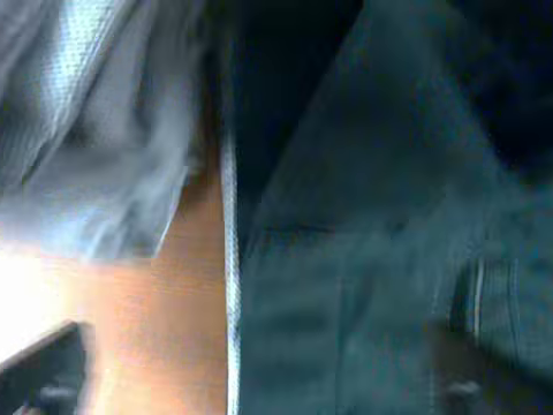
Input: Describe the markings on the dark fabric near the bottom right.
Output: It has thin, pale, roughly vertical lines that look like seams or stitching.
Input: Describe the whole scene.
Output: A blurry close-up shows dark bluish-green fabric with visible seams filling the right side, and a lighter grey piece of fabric hanging in at the upper left. A brown surface with a bright glare shows at the lower left. Dark gripper parts poke in at the bottom corners.
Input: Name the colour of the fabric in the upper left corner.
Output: Grey, with pale bluish areas
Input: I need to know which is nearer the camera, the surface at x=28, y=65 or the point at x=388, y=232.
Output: surface at x=28, y=65
